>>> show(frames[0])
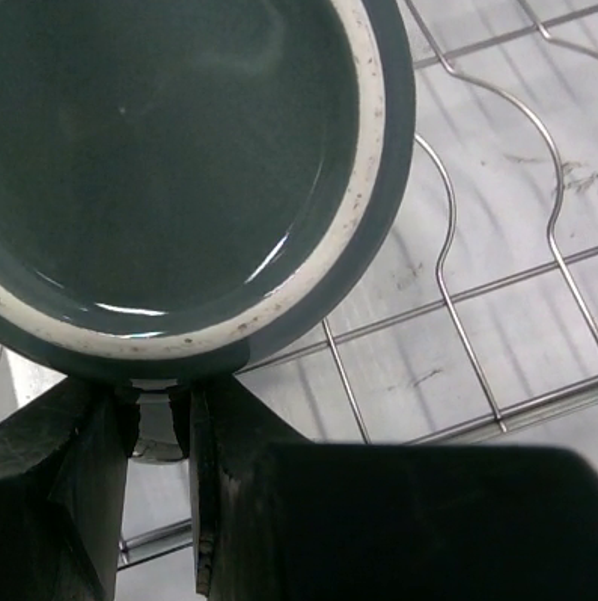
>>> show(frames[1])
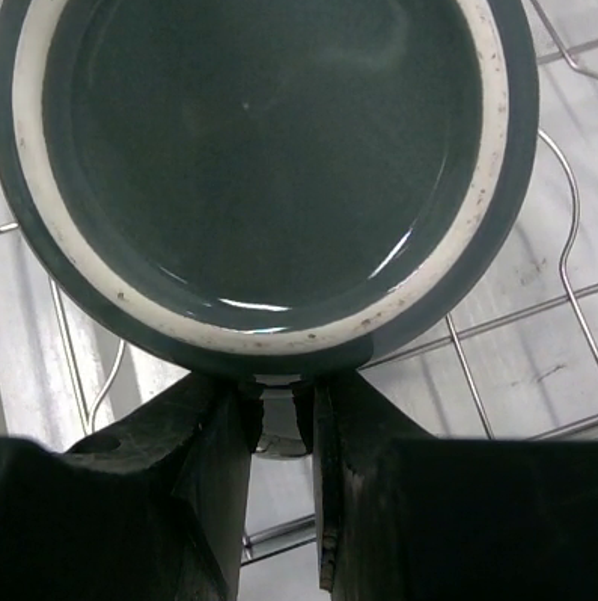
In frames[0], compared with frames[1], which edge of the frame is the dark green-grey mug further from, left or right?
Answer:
Right.
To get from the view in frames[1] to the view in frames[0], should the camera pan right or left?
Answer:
Right.
